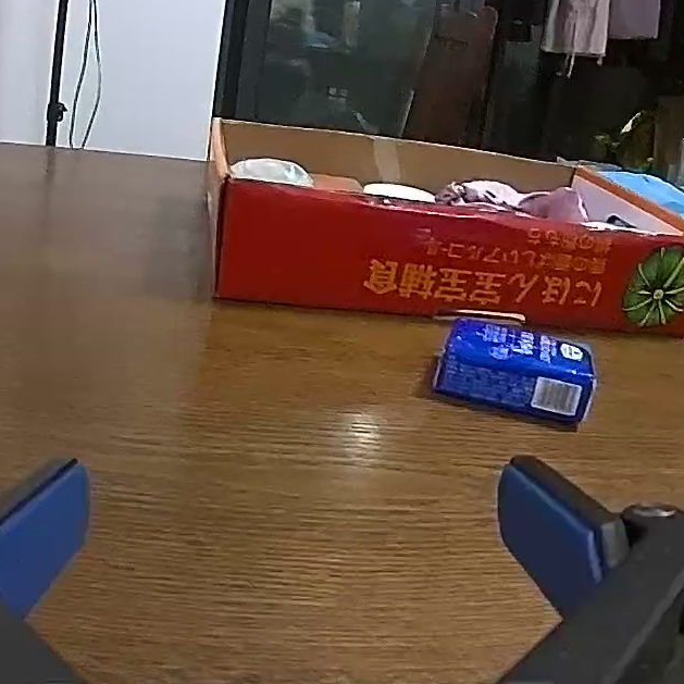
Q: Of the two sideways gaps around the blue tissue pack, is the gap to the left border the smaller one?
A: no
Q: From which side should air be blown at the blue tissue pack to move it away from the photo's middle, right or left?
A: left
